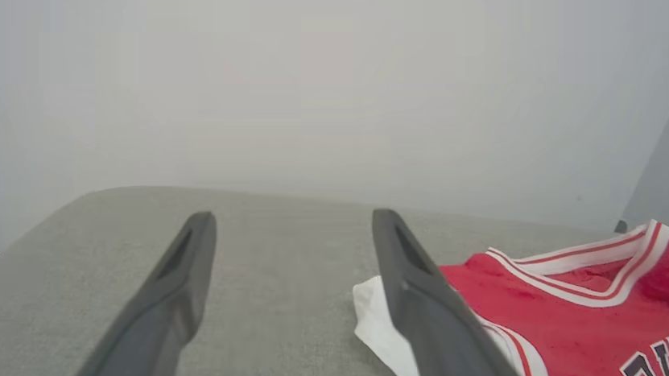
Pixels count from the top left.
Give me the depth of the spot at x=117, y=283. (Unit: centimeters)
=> 31.5 cm
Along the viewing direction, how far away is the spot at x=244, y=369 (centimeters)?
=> 25.4 cm
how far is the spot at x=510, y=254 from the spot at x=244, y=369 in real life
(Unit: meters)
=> 0.293 m
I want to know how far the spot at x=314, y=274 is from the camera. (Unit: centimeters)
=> 34.7 cm
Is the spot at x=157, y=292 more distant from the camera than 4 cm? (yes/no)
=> Yes
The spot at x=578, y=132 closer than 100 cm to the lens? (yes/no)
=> Yes
